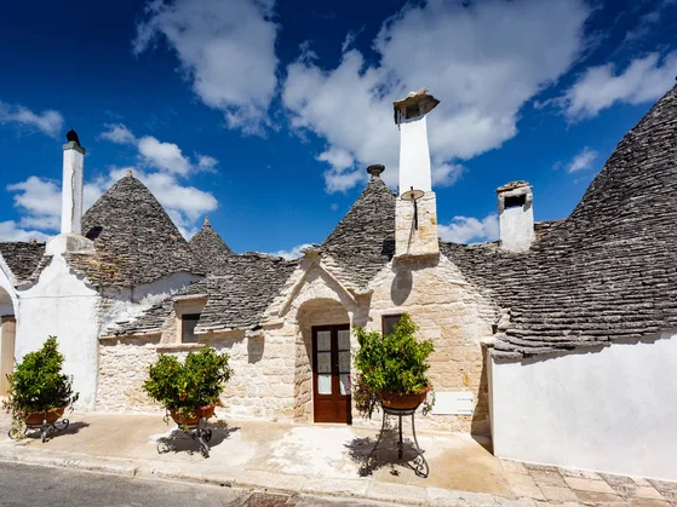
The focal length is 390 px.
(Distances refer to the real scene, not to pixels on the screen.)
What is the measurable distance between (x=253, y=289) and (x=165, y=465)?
5.28 meters

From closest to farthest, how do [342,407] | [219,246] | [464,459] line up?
[464,459]
[342,407]
[219,246]

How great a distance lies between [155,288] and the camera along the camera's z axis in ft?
40.5

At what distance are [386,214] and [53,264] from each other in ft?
32.8

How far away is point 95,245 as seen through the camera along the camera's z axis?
40.5 feet

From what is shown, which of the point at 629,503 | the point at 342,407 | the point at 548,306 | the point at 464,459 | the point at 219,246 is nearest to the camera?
the point at 629,503

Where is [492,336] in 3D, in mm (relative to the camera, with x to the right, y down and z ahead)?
(2947, 1606, 7583)

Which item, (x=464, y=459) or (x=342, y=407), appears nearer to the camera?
(x=464, y=459)

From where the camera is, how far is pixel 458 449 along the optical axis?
22.4 feet

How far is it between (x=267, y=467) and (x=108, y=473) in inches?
105

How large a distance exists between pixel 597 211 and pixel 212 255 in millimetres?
16201

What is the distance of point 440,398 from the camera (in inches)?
309

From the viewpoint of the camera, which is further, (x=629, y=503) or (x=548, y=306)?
(x=548, y=306)

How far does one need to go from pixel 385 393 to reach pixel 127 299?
357 inches

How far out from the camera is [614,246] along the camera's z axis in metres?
8.16

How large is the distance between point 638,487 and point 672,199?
5983mm

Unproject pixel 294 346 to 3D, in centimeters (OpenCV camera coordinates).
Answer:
(-100, 214, 898)

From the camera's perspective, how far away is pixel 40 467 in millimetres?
6830

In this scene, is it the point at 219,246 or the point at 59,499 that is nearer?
the point at 59,499

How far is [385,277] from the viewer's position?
8.71 meters

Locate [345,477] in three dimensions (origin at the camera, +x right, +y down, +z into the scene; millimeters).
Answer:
(104, 3293, 5767)

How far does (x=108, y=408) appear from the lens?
10.5 meters

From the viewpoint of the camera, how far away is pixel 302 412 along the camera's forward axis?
916cm
